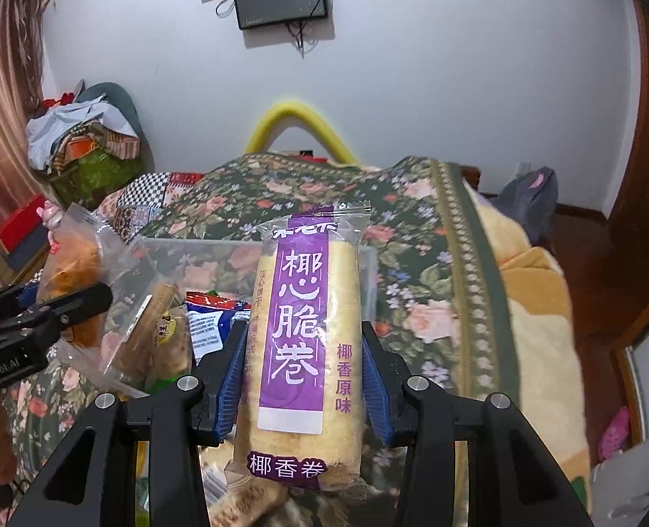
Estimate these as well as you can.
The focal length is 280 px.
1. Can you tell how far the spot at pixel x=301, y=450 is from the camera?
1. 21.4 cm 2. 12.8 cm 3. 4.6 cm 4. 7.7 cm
4
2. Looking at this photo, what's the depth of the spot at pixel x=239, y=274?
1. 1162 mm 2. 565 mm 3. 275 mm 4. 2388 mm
3
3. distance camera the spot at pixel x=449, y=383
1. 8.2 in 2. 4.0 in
1
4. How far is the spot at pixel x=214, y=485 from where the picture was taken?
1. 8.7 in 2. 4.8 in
2
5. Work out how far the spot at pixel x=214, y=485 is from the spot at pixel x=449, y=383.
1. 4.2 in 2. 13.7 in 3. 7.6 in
3
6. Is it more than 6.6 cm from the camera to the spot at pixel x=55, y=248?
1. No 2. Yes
2
